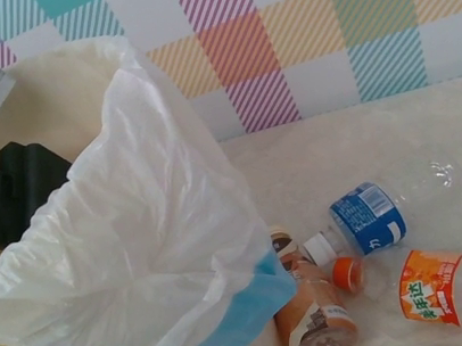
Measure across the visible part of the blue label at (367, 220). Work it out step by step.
Actual size ≈ 5.3 cm
Edge pixels: (346, 236), (393, 202)
Apparent size = √((393 - 346)² + (236 - 202)²) = 58 px
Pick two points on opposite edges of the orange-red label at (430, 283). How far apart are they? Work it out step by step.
Actual size ≈ 5.5 cm
Edge pixels: (429, 320), (432, 251)
Apparent size = √((432 - 429)² + (320 - 251)²) = 69 px
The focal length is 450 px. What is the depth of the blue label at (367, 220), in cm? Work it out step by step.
Depth = focal length × actual size / apparent size = 450 × 5.3 / 58 = 41.1 cm
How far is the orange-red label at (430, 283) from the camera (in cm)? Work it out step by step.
Depth = focal length × actual size / apparent size = 450 × 5.5 / 69 = 35.9 cm
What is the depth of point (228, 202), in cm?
21.8
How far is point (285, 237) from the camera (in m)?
0.474
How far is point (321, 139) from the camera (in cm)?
59.5
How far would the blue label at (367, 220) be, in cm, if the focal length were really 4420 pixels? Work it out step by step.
Depth = focal length × actual size / apparent size = 4420 × 5.3 / 58 = 403.9 cm
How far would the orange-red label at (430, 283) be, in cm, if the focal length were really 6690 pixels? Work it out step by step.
Depth = focal length × actual size / apparent size = 6690 × 5.5 / 69 = 533.3 cm
